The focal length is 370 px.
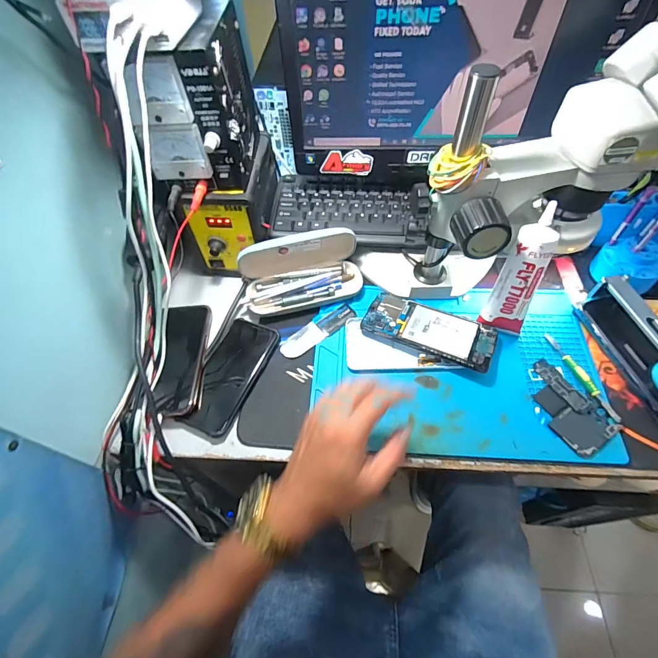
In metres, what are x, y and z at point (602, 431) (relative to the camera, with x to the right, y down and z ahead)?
(0.297, 0.112, 0.401)

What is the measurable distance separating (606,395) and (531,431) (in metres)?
0.103

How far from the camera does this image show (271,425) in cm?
42.8

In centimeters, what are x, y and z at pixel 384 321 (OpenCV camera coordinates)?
(7.2, -1.0, 47.5)

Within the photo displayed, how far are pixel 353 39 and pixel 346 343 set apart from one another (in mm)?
340

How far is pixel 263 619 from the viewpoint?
46.8cm

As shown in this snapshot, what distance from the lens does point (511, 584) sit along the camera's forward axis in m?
0.452

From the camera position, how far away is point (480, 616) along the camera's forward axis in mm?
438

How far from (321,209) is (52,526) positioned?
0.476m

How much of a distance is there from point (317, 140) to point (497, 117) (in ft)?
0.732

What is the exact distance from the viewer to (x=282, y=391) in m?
0.448

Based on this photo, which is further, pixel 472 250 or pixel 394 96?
pixel 394 96

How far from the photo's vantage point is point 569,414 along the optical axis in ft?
1.353

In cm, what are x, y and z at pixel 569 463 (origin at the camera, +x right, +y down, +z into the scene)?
(25.4, 14.2, 39.0)

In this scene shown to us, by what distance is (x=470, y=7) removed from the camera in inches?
14.53

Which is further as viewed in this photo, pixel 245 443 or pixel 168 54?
pixel 245 443

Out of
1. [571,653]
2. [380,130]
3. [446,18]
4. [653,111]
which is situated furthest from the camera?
[571,653]

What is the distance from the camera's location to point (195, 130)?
38.0cm

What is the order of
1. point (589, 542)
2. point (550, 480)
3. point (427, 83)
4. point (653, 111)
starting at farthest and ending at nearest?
point (589, 542)
point (550, 480)
point (427, 83)
point (653, 111)

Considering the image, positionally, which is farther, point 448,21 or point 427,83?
point 427,83

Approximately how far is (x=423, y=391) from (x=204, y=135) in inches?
14.62

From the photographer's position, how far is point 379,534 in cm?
102.6

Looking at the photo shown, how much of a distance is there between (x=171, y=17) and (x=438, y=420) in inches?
18.09
